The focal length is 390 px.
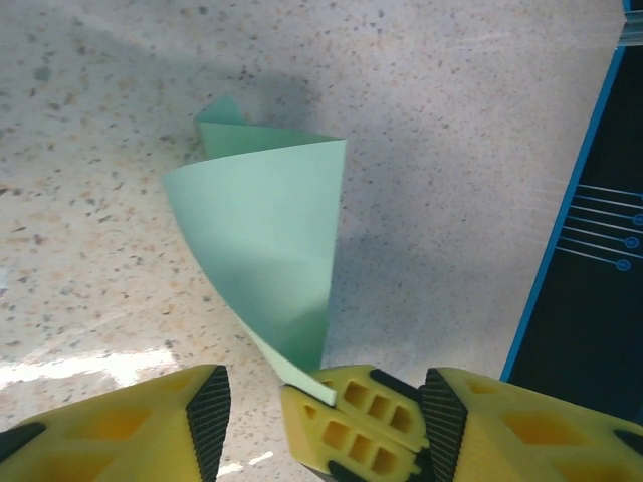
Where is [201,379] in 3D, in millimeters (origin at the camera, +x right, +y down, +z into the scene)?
(-25, 29, 80)

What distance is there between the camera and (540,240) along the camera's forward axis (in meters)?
0.56

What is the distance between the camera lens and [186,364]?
0.19 m

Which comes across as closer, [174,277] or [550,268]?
[174,277]

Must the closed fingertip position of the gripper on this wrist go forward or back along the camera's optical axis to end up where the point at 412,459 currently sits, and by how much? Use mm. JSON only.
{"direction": "forward", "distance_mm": 75}

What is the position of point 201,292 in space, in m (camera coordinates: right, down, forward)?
(-0.057, 0.025, 0.187)

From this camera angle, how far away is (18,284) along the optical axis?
13.4 cm

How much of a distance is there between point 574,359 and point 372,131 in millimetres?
588

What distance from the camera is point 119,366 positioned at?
0.17 m

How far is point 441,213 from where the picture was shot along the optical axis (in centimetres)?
33.1

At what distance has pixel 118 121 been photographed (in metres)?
0.14

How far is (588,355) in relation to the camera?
0.61m

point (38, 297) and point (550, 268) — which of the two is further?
point (550, 268)

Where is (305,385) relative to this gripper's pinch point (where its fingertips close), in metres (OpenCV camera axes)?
(-0.008, 0.029, 0.077)

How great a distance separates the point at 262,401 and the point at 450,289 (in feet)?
0.75

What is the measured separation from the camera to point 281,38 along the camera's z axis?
179 mm

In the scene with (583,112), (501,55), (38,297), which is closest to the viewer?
(38,297)

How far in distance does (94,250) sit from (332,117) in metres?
0.13

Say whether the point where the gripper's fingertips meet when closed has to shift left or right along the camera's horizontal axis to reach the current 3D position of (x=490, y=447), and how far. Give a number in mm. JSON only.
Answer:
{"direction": "right", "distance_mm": 25}

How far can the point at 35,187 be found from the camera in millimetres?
129

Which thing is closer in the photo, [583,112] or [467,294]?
[467,294]

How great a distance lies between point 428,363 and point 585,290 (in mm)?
382

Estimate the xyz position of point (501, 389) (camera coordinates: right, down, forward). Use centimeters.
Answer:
(3.5, 2.9, 7.6)

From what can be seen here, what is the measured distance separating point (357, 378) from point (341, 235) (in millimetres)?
93

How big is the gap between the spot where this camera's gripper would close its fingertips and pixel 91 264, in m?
0.11

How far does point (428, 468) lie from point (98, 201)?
173 mm

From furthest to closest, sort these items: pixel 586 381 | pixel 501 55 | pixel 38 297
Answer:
pixel 586 381, pixel 501 55, pixel 38 297
